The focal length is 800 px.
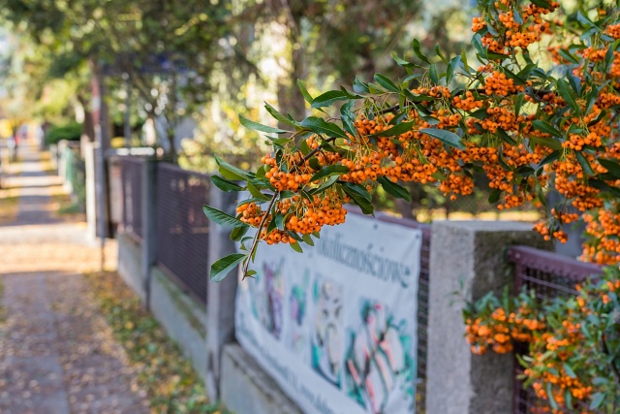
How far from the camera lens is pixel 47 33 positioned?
12453 millimetres

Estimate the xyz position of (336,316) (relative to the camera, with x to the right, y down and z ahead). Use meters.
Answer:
(0.16, 0.66, 4.86)

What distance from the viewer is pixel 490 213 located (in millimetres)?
12758

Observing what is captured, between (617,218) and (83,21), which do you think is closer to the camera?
(617,218)

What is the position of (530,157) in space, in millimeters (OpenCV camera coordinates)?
(595, -133, 2160)

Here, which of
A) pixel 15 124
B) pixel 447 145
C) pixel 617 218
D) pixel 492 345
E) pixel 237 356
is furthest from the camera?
pixel 15 124

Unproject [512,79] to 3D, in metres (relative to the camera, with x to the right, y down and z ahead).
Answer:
(0.52, -0.33, 2.05)

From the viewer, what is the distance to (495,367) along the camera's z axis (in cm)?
355

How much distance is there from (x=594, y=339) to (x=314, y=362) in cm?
258

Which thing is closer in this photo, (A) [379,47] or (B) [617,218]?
(B) [617,218]

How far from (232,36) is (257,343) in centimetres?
508

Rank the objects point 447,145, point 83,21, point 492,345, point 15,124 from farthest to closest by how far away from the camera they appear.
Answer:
point 15,124 → point 83,21 → point 492,345 → point 447,145

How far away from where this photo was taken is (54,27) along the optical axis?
11000 millimetres

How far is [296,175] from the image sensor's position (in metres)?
1.75

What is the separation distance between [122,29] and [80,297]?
378 centimetres

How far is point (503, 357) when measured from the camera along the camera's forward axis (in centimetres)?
355

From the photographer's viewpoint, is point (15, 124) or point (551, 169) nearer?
point (551, 169)

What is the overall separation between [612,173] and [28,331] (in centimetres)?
850

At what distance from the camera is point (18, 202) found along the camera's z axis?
79.2 ft

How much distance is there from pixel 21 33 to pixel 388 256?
10.9 meters

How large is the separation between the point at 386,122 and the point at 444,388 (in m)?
2.14

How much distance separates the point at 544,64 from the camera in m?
3.65

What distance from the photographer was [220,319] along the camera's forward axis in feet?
22.6
